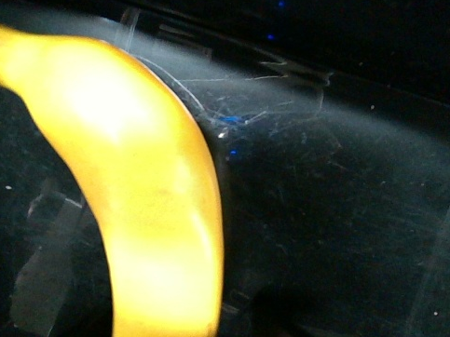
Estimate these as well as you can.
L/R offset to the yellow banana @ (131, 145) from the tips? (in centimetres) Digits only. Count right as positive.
-1.2
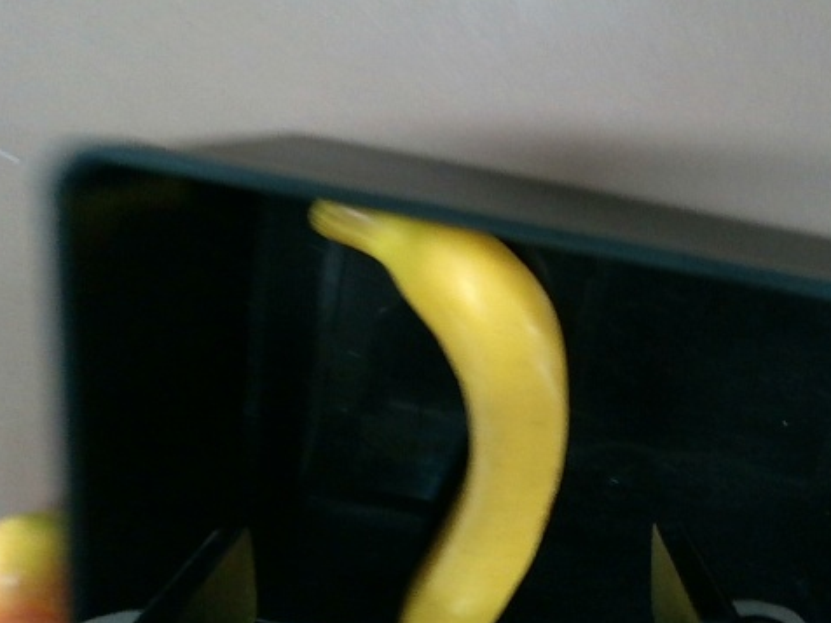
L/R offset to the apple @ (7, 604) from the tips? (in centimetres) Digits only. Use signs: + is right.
-17.7
